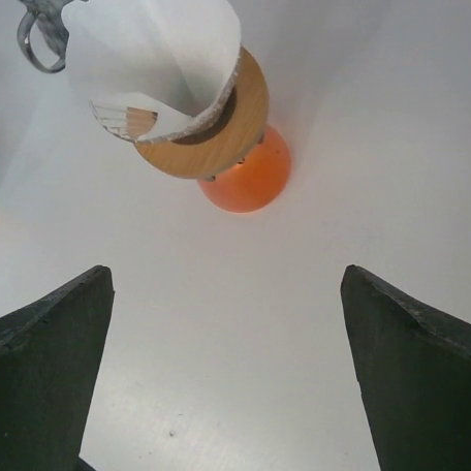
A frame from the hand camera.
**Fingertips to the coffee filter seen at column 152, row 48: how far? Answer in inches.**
6.4 in

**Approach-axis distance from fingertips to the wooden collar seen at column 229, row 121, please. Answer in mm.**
150 mm

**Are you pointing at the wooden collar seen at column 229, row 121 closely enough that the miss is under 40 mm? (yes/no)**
no

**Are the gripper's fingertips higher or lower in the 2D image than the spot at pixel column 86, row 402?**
higher

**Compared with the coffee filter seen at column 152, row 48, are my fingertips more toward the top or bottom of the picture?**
bottom

